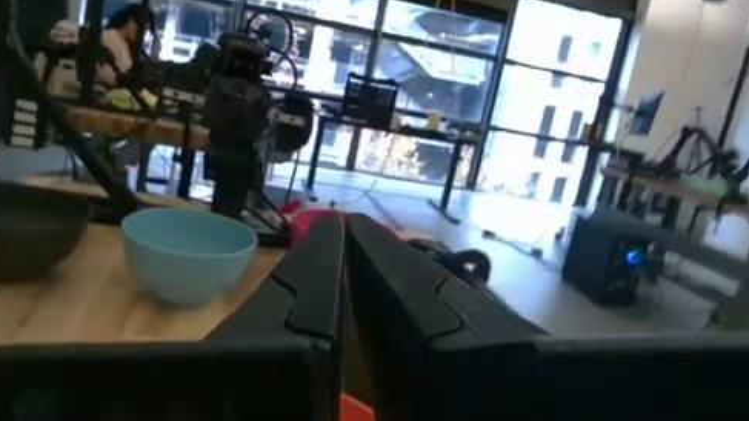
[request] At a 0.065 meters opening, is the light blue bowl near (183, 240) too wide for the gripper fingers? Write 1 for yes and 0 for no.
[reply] 1
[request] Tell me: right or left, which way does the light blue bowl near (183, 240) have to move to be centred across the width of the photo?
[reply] right
